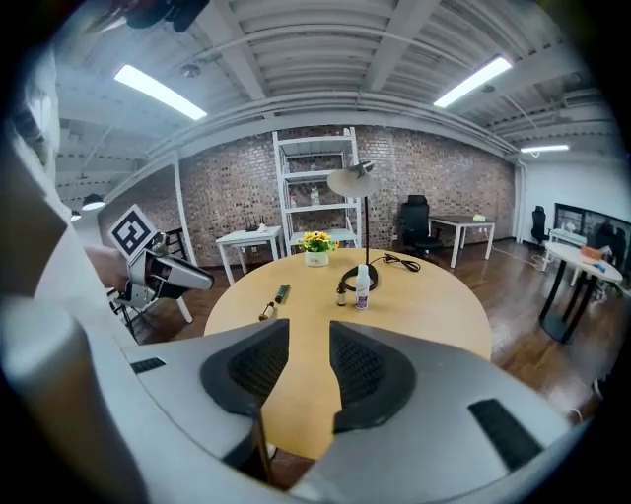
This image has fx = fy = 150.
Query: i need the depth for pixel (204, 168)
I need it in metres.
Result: 2.235 m
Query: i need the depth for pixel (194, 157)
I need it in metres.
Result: 2.169 m
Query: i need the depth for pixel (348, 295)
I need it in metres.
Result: 0.505 m
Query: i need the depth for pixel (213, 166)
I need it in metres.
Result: 2.232 m
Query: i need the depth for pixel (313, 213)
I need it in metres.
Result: 2.434 m
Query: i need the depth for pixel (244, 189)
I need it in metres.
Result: 2.347 m
